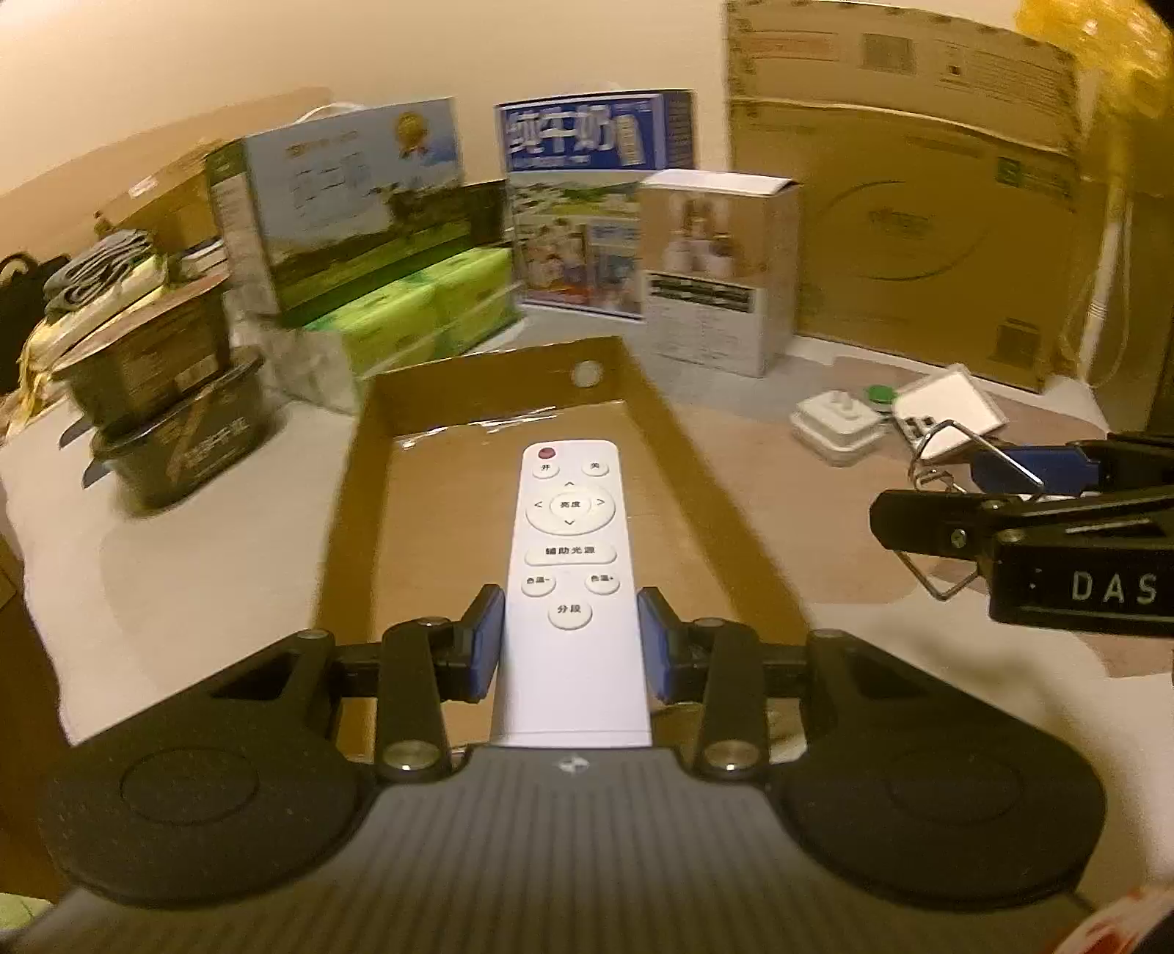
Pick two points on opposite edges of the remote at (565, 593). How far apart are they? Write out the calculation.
Physical size ~ 3.3 cm
Endpoints: (506, 593), (635, 593)
Apparent size = 635 - 506 = 129 px
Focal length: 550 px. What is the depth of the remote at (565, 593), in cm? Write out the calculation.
Depth = focal length * physical size / apparent size = 550 * 3.3 / 129 = 14.1 cm
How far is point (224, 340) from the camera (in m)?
0.438
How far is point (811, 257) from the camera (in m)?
0.528
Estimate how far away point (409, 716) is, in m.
0.069
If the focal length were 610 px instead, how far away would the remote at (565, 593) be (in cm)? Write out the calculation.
Depth = focal length * physical size / apparent size = 610 * 3.3 / 129 = 15.6 cm
